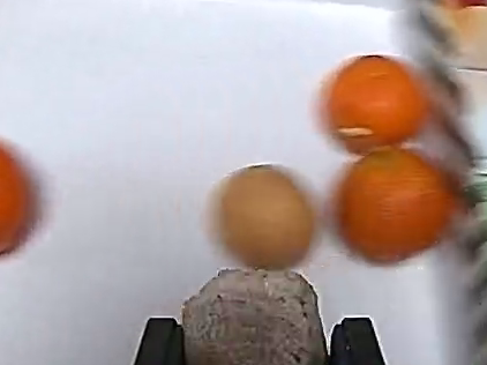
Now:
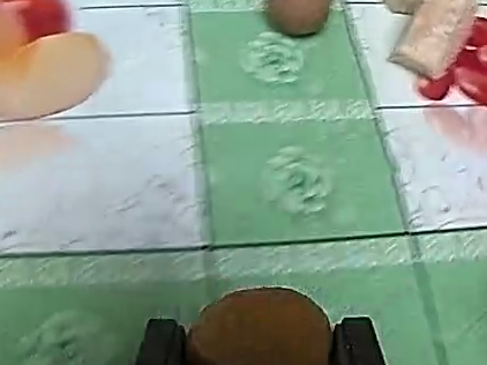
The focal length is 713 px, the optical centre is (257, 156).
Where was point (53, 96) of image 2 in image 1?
out of view
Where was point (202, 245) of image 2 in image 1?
out of view
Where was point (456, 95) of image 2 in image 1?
out of view
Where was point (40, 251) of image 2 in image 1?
out of view
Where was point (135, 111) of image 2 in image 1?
out of view
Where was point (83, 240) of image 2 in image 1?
out of view
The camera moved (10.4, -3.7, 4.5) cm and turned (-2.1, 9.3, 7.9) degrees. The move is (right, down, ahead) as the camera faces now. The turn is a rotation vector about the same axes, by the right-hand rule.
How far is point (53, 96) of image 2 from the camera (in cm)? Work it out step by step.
In image 1: out of view, so can't triangulate
Depth: about 21.7 cm
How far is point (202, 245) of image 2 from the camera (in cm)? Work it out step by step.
In image 1: out of view, so can't triangulate
Depth: about 19.3 cm
